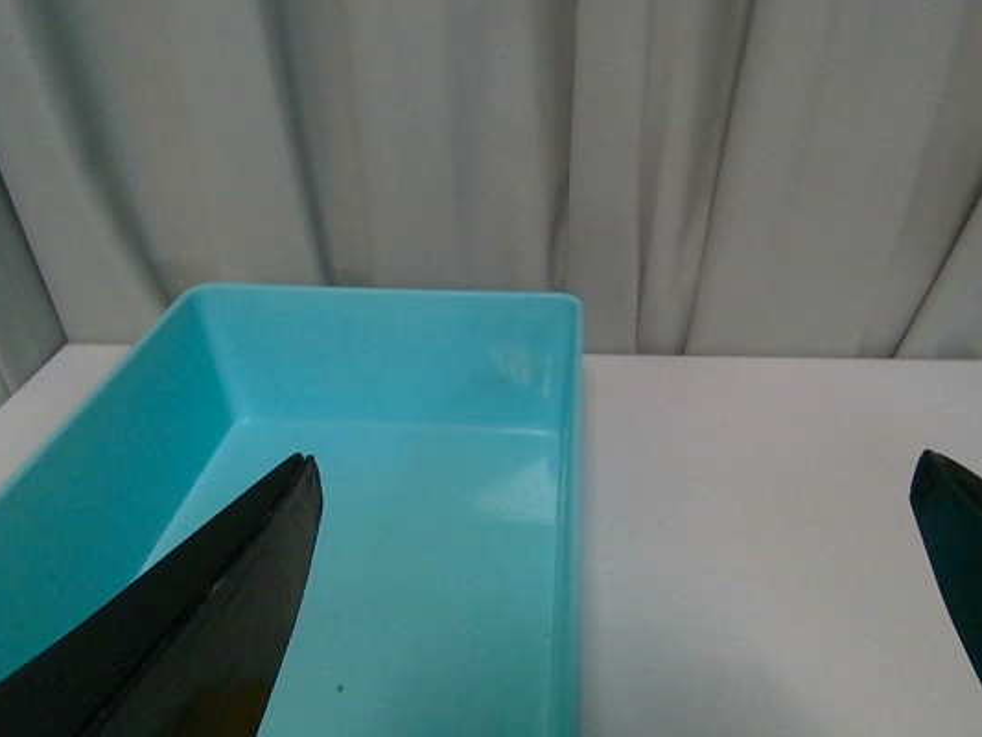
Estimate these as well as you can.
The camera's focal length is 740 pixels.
**side-to-side offset of the turquoise bin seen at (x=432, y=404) from fingertips
[millimetres]**
left by 78

**How far to go forward till I'm level with the turquoise bin (millimetres)? Digits only.**
304

